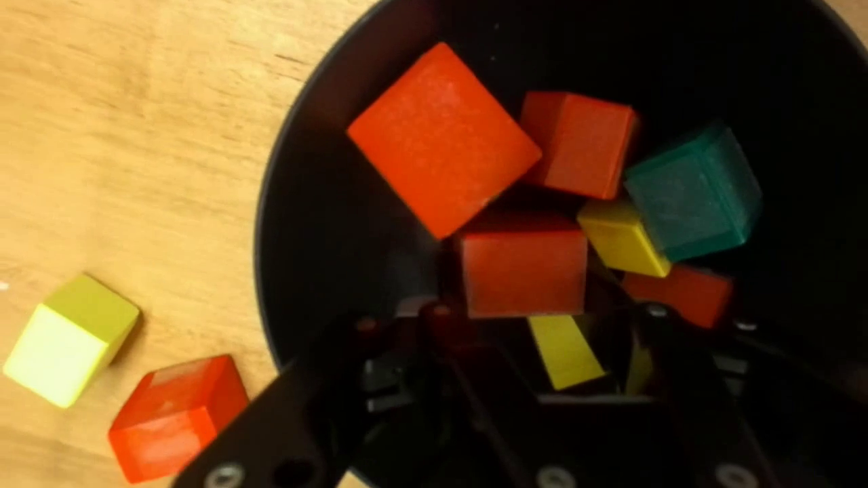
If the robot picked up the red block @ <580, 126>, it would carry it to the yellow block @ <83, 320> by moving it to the left in the frame.
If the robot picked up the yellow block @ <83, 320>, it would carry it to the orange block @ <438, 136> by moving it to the right in the frame.
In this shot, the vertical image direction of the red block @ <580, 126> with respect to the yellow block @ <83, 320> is up.
